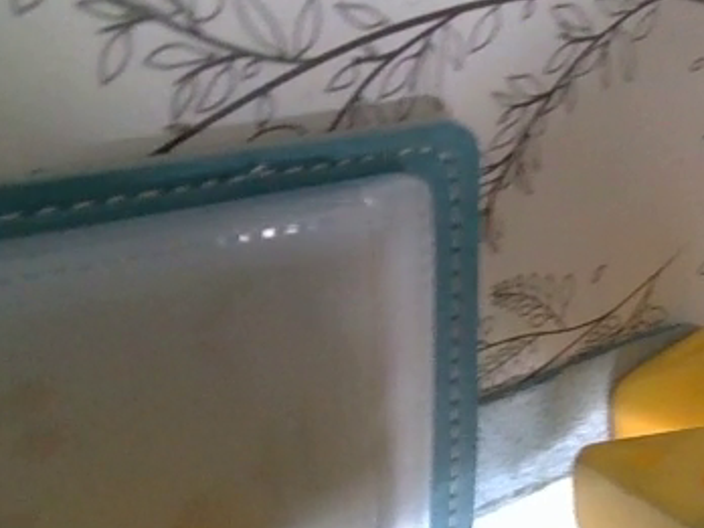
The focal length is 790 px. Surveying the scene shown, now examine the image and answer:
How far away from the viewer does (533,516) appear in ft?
0.425

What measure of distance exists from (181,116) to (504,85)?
0.136 feet

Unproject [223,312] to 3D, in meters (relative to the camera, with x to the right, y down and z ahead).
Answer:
(-0.013, 0.005, 0.079)

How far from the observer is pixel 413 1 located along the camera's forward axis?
0.088 m

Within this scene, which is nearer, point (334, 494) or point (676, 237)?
point (334, 494)

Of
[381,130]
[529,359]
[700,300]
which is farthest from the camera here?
[700,300]

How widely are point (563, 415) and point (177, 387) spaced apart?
0.235 feet

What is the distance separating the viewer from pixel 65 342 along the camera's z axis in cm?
7.1

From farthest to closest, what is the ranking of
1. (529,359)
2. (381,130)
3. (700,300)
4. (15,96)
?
(700,300)
(529,359)
(381,130)
(15,96)

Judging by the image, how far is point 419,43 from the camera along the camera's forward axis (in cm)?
9.0

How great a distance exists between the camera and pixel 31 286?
0.070 metres

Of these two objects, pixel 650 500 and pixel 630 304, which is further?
pixel 630 304

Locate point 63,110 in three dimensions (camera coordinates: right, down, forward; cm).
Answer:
(-2.5, -1.3, 7.3)

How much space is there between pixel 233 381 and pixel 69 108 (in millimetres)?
30

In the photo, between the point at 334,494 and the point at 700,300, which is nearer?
the point at 334,494

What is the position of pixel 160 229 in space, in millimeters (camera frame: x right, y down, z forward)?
(-18, -3, 75)

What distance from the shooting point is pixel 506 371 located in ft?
0.377

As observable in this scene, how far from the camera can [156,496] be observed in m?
0.078

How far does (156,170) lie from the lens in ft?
0.255

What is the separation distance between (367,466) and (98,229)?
42 mm

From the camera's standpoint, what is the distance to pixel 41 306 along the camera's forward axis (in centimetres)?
7.0
